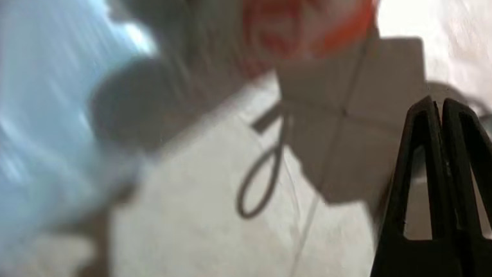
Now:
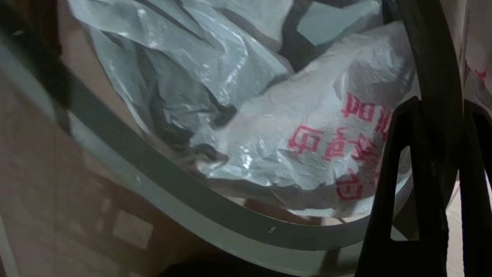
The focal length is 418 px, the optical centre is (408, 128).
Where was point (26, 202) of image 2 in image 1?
out of view
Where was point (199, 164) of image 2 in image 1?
out of view
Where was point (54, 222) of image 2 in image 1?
out of view
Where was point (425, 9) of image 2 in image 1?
moved
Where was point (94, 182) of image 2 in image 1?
out of view
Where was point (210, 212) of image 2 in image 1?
out of view
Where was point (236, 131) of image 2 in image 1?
out of view
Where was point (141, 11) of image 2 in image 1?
out of view
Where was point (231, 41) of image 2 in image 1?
out of view
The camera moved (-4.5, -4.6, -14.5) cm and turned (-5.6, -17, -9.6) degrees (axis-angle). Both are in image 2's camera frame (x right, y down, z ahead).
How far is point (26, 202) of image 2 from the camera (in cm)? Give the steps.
Match in image 1: out of view, so can't triangulate
Estimated depth ≈ 75.2 cm
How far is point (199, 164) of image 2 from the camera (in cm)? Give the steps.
Match in image 1: out of view, so can't triangulate
Estimated depth ≈ 24.8 cm
